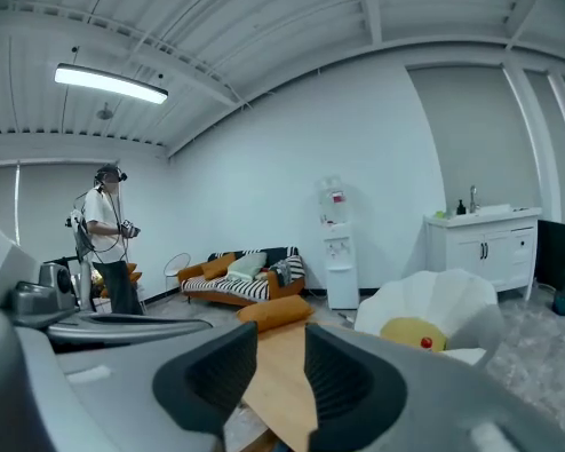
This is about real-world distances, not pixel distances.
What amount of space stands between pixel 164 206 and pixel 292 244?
2.500 meters

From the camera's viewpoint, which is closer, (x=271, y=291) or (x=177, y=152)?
(x=271, y=291)

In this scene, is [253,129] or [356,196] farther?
[253,129]

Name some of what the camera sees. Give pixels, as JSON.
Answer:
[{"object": "person", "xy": [106, 240]}]

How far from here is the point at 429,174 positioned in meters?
1.339

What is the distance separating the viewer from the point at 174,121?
7.532 feet

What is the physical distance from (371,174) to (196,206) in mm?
2650

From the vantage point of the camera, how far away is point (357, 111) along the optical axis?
158.4 centimetres

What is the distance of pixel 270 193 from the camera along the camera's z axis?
2.136 metres

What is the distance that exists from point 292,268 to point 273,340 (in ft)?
3.326

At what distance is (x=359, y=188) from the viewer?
166.8cm

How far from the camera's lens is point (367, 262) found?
5.535 ft

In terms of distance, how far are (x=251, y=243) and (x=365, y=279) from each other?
1509 millimetres

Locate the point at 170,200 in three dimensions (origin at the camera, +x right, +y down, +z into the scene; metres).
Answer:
(-2.110, -0.503, 2.968)

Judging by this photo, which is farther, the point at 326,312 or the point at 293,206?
the point at 293,206

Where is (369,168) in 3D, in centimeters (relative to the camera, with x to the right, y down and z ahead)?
(87.1, -58.2, 160.2)

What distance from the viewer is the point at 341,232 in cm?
150.4

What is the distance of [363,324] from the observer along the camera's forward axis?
961 millimetres
